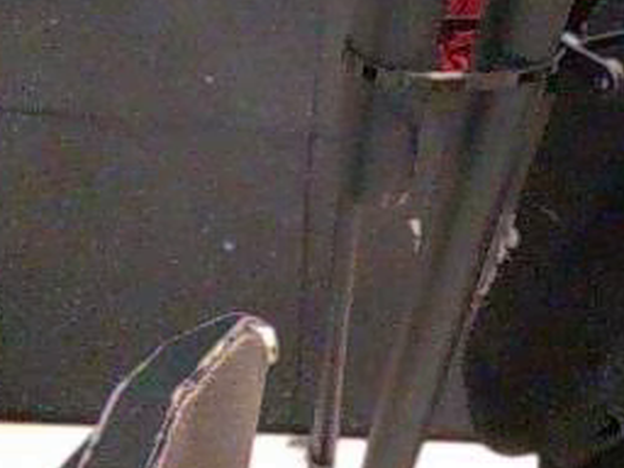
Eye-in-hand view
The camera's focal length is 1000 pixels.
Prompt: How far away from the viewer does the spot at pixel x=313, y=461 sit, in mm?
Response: I'd say 858 mm.

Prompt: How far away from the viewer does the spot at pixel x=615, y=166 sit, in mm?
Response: I'd say 403 mm.

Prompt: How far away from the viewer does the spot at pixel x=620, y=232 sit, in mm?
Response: I'd say 413 mm.

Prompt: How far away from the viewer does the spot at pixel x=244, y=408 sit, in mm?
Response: I'd say 104 mm.

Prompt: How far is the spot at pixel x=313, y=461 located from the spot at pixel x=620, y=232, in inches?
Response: Approximately 19.8 in.

